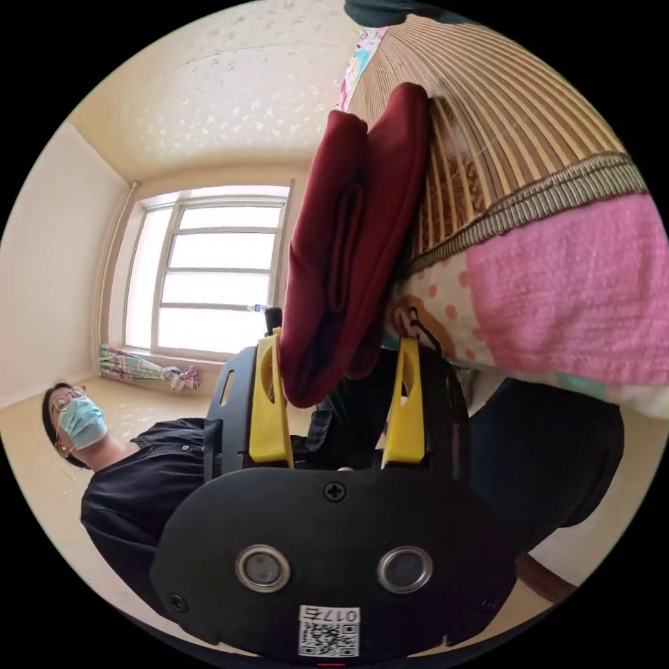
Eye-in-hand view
In camera coordinates, point 265,262 has a depth of 5.5 feet.
From the lens, point 183,347 is about 5.4 feet away.
Straight-line distance, point 265,252 to point 265,262: 0.3 feet.
The distance from the camera to point 219,251 is 5.3 feet.
The Euclidean distance from point 219,251 to point 210,256 measures 0.3 feet.
